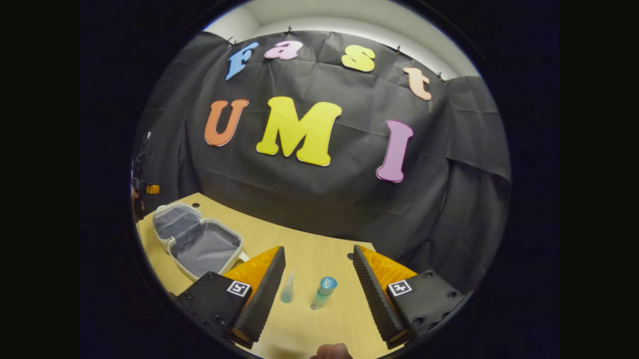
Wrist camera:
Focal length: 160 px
Prompt: From pixel [452, 221], how far is the wooden table located at [309, 254]?
Response: 83.1 centimetres

Prompt: What's the depth to pixel [238, 89]?
Response: 69.6 centimetres

Prompt: the depth at the wooden table located at [309, 254]?
Response: 62.0 centimetres

Prompt: What's the distance to pixel [452, 221] from the camera position?
Response: 69.0 centimetres

Prompt: What distance is pixel [278, 99] from the camera at?
Response: 66.7 centimetres

